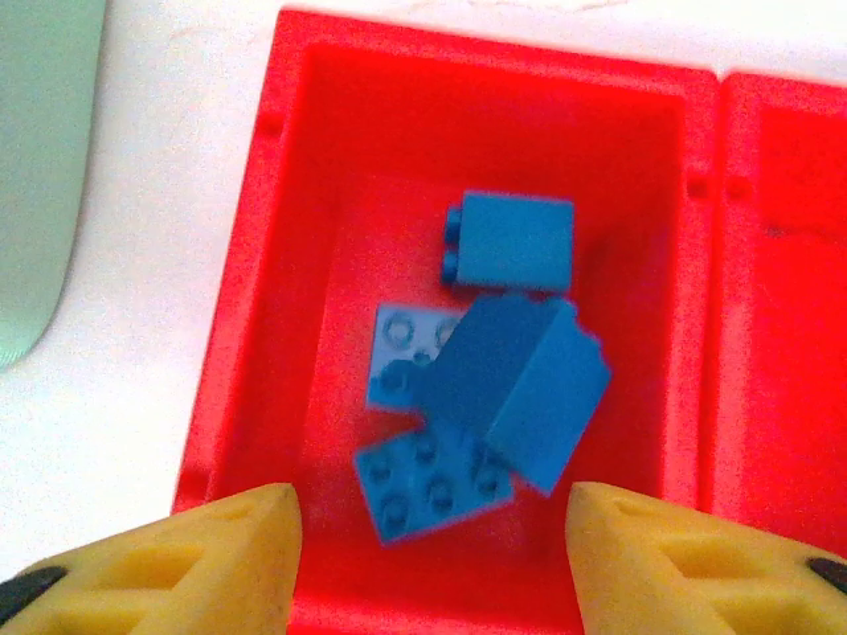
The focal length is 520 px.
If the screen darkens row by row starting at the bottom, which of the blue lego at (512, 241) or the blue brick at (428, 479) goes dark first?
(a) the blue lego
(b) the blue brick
(b) the blue brick
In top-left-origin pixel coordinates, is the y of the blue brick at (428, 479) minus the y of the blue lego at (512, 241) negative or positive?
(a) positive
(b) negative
(a) positive
